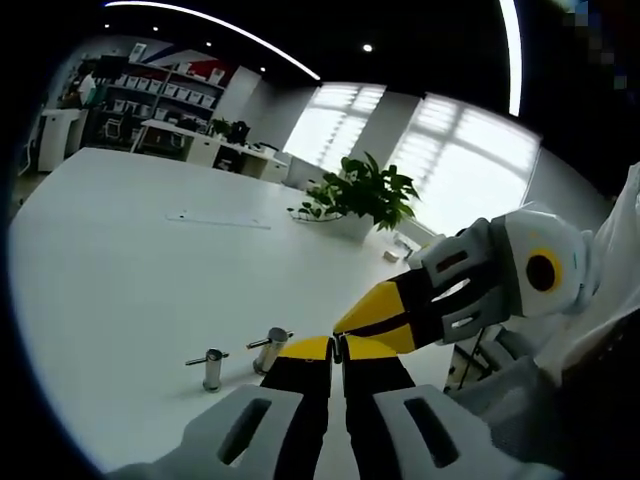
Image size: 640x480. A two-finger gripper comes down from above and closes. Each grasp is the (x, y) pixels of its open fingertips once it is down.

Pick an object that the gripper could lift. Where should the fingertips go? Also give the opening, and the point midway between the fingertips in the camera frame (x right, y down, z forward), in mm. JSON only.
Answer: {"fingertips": [[201, 350], [214, 394]], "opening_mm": 45, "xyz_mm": [-109, 110, 133]}

